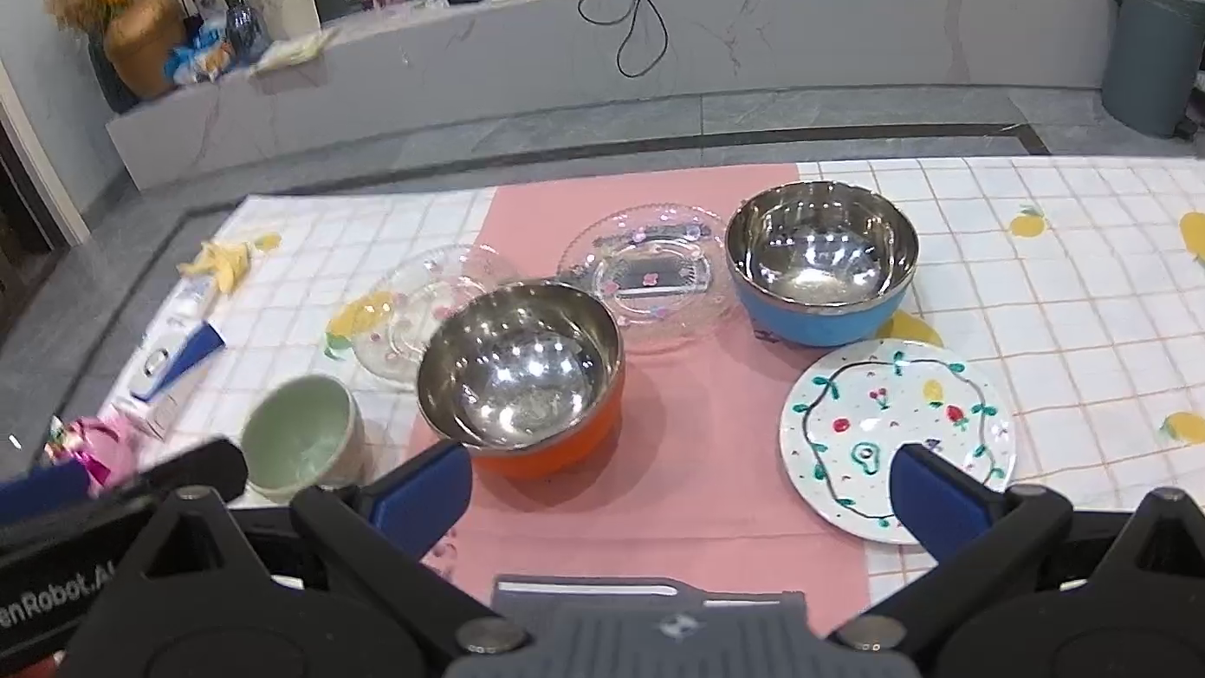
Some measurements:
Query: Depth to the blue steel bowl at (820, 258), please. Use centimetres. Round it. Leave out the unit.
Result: 45
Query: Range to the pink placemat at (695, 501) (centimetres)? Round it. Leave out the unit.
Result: 37
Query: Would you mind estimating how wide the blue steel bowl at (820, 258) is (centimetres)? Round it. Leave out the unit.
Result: 12
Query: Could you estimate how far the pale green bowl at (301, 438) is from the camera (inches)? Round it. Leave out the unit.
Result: 16
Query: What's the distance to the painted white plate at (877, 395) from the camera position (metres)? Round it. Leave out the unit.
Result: 0.41
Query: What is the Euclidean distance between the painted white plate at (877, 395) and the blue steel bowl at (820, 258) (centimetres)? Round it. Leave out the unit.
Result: 11
